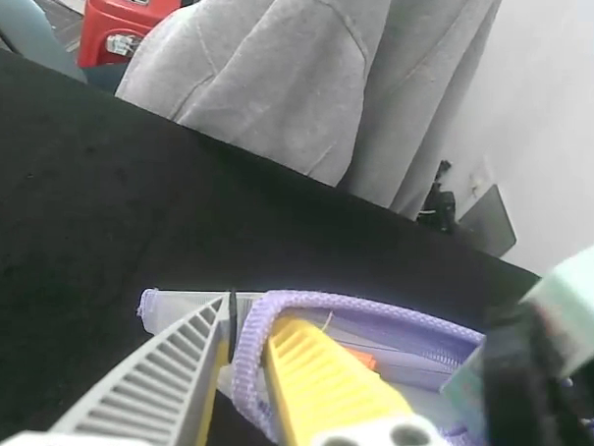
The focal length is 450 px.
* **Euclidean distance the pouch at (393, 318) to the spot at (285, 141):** 37 centimeters
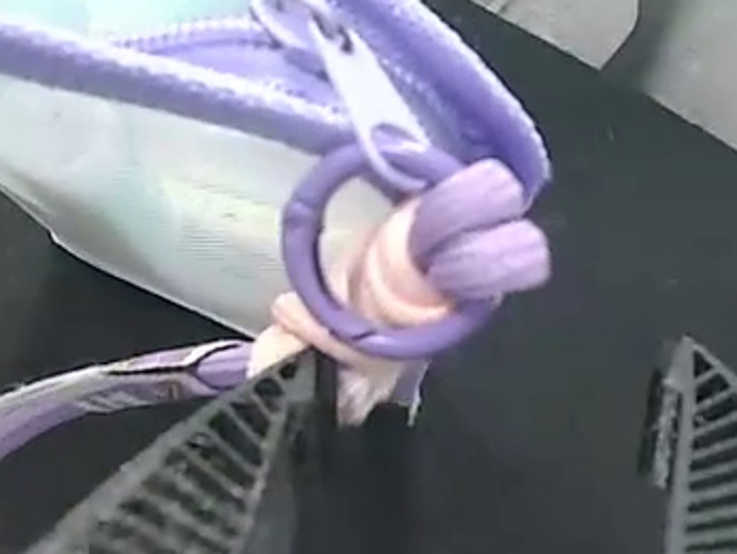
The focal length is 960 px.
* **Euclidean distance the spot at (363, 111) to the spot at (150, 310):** 20 centimeters
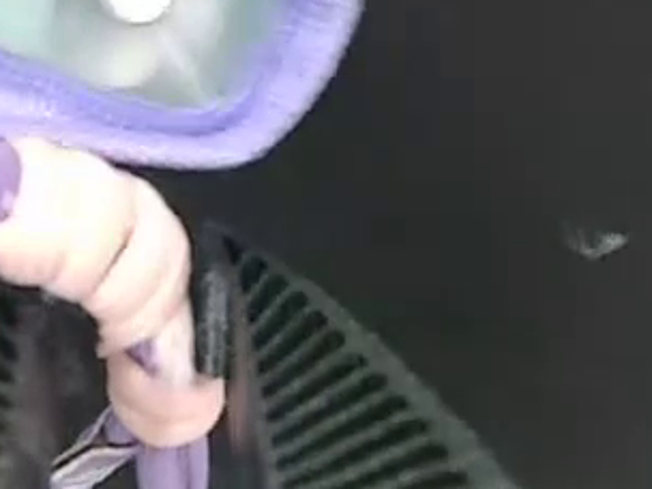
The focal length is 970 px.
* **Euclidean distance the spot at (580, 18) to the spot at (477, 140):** 6 centimeters
